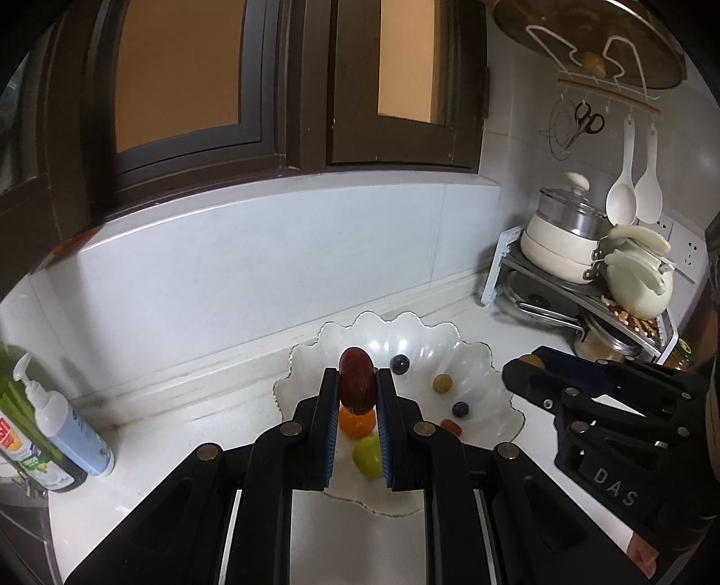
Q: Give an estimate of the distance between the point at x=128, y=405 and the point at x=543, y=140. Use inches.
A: Roughly 35.5 inches.
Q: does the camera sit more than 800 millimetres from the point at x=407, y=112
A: no
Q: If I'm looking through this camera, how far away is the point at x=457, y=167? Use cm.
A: It's roughly 48.1 centimetres from the lens.
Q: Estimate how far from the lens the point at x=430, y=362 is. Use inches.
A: 15.2 inches.
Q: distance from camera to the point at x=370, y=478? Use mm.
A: 245 millimetres or so.
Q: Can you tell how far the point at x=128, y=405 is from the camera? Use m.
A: I'd say 0.271 metres.
